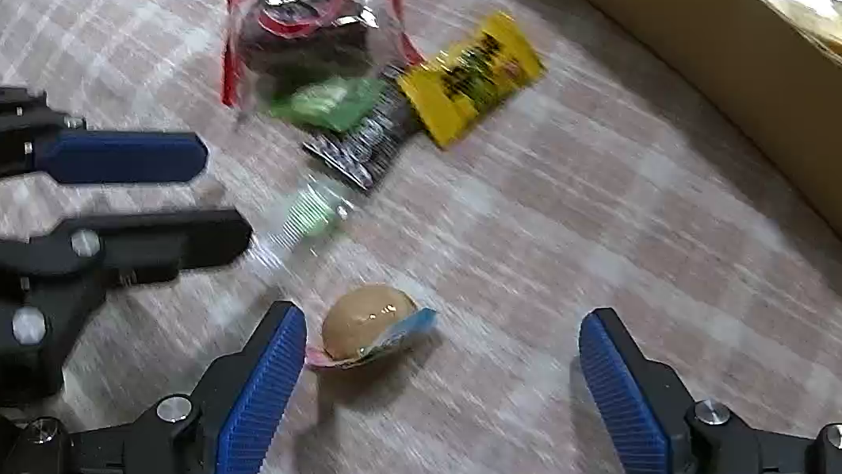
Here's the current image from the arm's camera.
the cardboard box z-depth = 4.5 inches.
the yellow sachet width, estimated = 1.0 inches.
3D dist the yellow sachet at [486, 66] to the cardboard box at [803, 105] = 4.1 inches.
